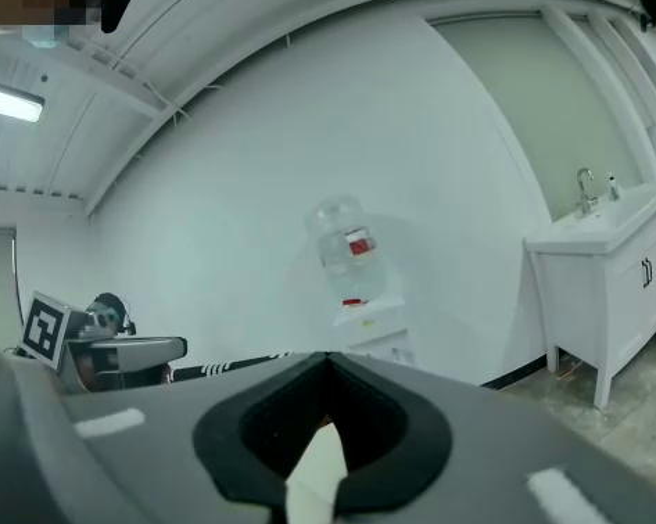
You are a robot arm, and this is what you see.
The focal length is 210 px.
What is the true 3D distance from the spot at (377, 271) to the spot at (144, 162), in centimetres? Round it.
229 cm.
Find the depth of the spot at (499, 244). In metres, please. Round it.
0.89 m.
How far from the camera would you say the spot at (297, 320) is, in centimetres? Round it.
119 cm.
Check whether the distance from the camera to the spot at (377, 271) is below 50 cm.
No.
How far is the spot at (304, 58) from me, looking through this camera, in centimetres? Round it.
106 cm.
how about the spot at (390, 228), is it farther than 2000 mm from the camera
No.
